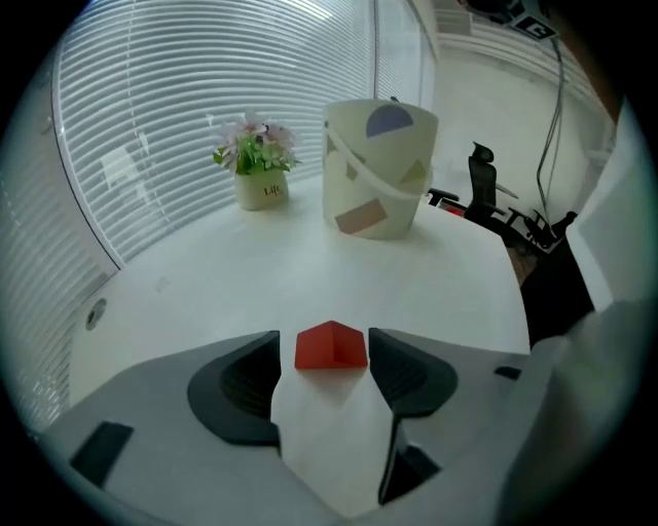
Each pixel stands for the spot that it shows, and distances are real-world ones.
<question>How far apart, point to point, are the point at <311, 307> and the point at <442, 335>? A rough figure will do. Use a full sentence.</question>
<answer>distance from the point at <311, 307> to the point at <442, 335> is roughly 137 mm</answer>
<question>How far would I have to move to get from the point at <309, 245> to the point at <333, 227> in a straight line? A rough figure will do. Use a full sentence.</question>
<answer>The point at <309, 245> and the point at <333, 227> sit about 59 mm from each other.</answer>
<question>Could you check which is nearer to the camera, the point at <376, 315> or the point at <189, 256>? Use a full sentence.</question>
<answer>Of the two, the point at <376, 315> and the point at <189, 256>, the one nearest the camera is the point at <376, 315>.</answer>
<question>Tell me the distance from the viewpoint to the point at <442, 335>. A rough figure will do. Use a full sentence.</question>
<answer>From where the picture was taken, the point at <442, 335> is about 125 mm away.</answer>
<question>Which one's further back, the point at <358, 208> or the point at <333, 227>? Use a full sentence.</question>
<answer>Measured from the camera, the farther of the point at <358, 208> and the point at <333, 227> is the point at <333, 227>.</answer>
